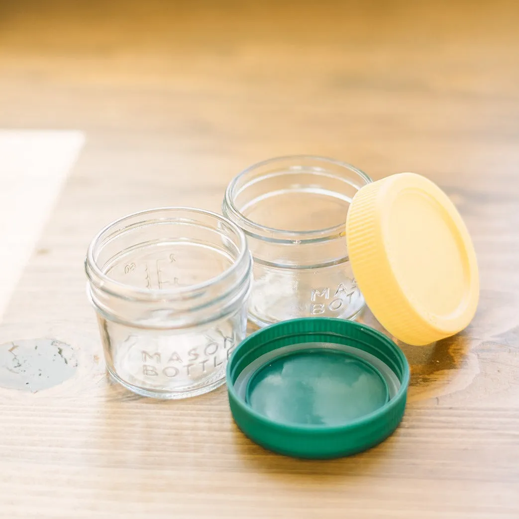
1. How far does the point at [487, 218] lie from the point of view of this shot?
About 59.2 centimeters
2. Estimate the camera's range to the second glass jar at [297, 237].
About 50.4 centimeters
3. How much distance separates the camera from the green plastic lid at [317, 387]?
About 47.2 centimeters
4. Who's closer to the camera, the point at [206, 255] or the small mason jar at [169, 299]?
The small mason jar at [169, 299]
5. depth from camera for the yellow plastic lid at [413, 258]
About 48.9 centimeters
